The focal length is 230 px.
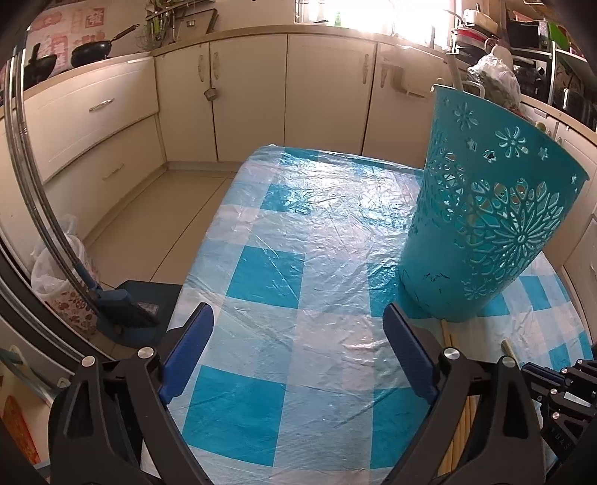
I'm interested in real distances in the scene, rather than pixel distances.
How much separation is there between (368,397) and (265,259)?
5.31 inches

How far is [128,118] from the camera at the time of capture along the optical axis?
2.459 feet

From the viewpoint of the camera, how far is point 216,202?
0.99 m

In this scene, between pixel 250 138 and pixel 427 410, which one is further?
pixel 250 138

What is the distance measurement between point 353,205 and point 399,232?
0.06m

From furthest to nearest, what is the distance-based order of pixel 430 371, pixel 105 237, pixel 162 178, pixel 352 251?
1. pixel 162 178
2. pixel 105 237
3. pixel 352 251
4. pixel 430 371

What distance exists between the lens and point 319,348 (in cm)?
14.0

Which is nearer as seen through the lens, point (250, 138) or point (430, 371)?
point (430, 371)

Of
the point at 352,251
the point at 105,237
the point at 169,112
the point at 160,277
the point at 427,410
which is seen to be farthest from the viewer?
the point at 169,112

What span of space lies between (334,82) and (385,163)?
68.4 cm

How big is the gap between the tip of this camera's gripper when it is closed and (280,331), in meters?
0.03

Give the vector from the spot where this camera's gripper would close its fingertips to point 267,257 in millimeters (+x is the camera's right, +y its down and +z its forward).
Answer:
(-25, -22, 66)

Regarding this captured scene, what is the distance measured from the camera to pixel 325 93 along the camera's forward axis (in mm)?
822

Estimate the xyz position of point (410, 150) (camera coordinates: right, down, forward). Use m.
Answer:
(0.529, -0.425, 0.912)

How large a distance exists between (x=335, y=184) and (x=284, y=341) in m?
0.22

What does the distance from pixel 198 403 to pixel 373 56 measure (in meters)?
1.08

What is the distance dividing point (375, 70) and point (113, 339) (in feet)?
4.27

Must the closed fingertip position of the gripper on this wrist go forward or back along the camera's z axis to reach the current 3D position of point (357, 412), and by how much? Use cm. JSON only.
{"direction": "back", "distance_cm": 2.4}

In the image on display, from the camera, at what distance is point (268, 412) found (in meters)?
0.11

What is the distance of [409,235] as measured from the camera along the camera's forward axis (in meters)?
0.17

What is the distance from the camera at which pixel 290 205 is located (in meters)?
0.25

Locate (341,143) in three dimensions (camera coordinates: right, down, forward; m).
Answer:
(0.205, -0.455, 0.970)

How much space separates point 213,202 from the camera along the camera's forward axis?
38.82 inches

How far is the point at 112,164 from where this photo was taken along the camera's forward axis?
758mm

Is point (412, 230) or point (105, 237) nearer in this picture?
point (412, 230)

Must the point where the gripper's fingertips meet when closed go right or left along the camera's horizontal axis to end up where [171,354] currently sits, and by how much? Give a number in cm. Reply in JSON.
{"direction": "left", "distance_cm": 4.7}

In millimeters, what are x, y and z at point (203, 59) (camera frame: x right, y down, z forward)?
(-433, -847, 745)
